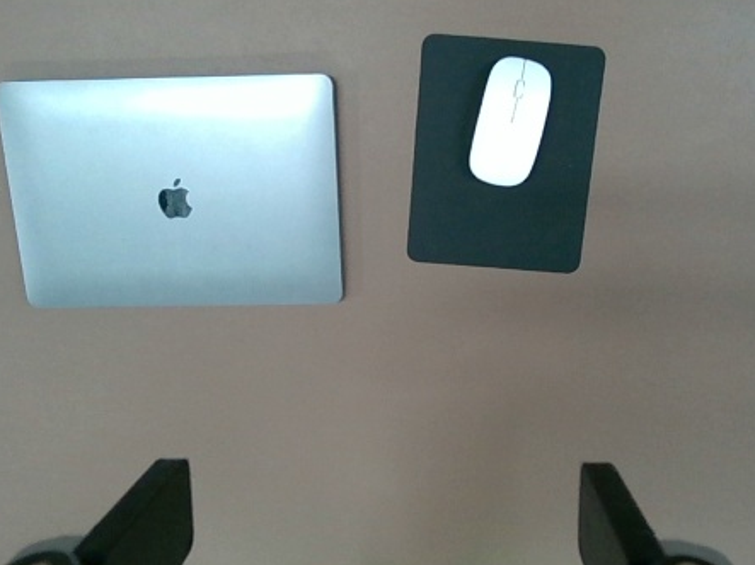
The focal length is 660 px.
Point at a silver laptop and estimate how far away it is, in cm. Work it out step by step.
Position in the image: (166, 189)
Edge pixels: (11, 195), (337, 188)
Span in pixels = √((337 − 11)² + (195 − 188)²) = 326 px
True span ≈ 30.4 cm
Distance = focal length × true span / span in pixels = 660 × 30.4 / 326 = 61.5 cm
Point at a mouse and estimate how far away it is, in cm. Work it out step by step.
Position in the image: (513, 111)
Edge pixels: (495, 183), (526, 60)
Span in pixels = √((526 − 495)² + (183 − 60)²) = 127 px
True span ≈ 11.1 cm
Distance = focal length × true span / span in pixels = 660 × 11.1 / 127 = 57.7 cm
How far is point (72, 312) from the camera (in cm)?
64.3
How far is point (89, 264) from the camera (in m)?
0.624
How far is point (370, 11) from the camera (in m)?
0.583
